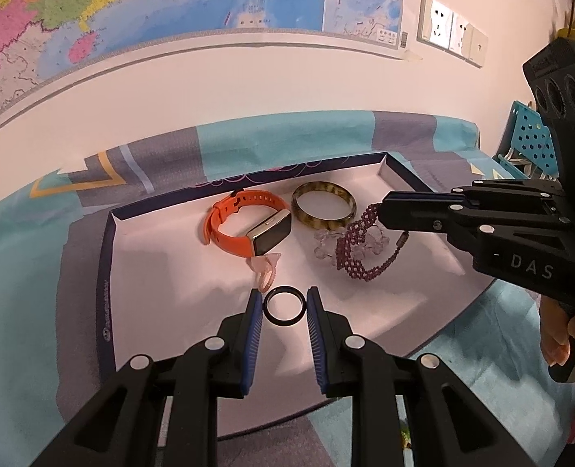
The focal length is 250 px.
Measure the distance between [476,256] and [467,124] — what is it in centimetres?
55.6

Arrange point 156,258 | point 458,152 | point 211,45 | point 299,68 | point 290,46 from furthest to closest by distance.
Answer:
1. point 458,152
2. point 299,68
3. point 290,46
4. point 211,45
5. point 156,258

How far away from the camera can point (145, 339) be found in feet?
0.447

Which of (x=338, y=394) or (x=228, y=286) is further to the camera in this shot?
(x=228, y=286)

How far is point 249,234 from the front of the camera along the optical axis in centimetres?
17.5

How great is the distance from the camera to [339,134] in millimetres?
325

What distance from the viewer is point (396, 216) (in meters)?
0.134

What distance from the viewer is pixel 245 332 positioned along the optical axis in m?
0.087

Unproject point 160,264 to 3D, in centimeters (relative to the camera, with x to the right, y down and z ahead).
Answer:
(-10.0, 2.4, 17.8)

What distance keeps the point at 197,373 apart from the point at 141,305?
0.119 meters

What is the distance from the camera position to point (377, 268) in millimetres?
181

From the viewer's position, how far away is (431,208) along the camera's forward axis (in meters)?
0.117

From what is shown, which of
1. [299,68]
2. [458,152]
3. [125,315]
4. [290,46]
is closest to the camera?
[125,315]

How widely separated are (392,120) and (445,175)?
123 mm

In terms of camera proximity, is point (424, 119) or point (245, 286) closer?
point (245, 286)

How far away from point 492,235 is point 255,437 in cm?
15.4

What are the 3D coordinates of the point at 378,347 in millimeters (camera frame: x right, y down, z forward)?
(31, 38, 74)

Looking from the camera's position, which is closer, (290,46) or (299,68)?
(290,46)

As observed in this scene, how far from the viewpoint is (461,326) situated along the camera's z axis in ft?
0.505

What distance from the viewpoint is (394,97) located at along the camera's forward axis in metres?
0.339

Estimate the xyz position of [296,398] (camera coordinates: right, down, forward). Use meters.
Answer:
(0.005, 0.096, 0.122)

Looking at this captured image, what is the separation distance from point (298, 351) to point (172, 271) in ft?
0.357

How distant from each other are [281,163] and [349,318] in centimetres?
21.8
